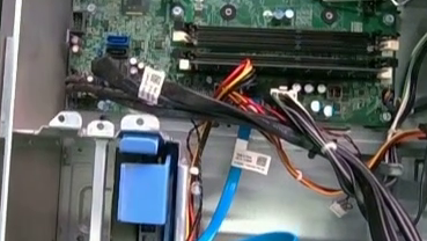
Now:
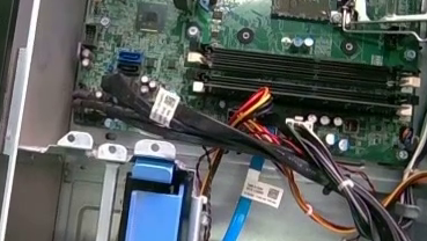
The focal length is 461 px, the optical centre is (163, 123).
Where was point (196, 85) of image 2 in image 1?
[182, 63]
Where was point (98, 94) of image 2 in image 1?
[90, 78]
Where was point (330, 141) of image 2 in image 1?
[315, 108]
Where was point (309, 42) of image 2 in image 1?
[290, 13]
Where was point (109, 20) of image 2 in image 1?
[95, 6]
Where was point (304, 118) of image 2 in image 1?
[289, 88]
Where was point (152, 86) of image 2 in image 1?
[140, 67]
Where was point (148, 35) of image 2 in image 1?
[134, 18]
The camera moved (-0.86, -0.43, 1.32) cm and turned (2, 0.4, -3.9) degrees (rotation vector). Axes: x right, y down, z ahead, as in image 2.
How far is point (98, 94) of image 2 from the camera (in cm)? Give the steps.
In image 1: (90, 78)
Lens distortion: small
Corrected for the turn = (90, 78) rotated by (-2, -0.4, 3.9) degrees = (90, 89)
Parallax in x = 90 - 98 = -8 px, too small to triangulate
Depth ≈ 32.9 cm
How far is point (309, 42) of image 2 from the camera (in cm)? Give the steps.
In image 1: (290, 13)
Lens distortion: small
Corrected for the turn = (290, 13) rotated by (-2, -0.4, 3.9) degrees = (292, 39)
Parallax in x = 292 - 309 = -17 px
Pixels from centre = 292 - 163 = 129 px
Depth = (focal length * move right - pixels from centre * move ahead) / parallax = (461 * (-0.86) - 129 * 1.32) / (-17) = (-396.46 - 170.28) / (-17) = -566.74 / (-17) = 33.3 cm
